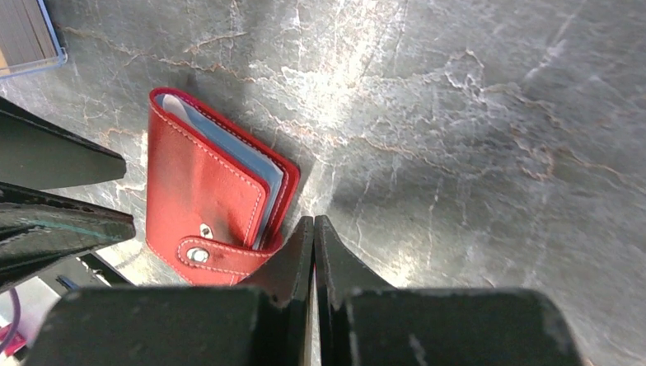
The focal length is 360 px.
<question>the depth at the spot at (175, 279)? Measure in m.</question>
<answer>roughly 0.261 m</answer>
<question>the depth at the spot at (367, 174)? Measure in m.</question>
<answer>roughly 0.139 m</answer>
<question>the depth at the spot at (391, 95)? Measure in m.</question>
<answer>roughly 0.120 m</answer>
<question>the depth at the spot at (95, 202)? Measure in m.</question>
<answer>roughly 0.266 m</answer>
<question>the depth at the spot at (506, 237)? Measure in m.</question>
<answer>roughly 0.124 m</answer>
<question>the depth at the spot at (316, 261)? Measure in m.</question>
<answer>roughly 0.097 m</answer>
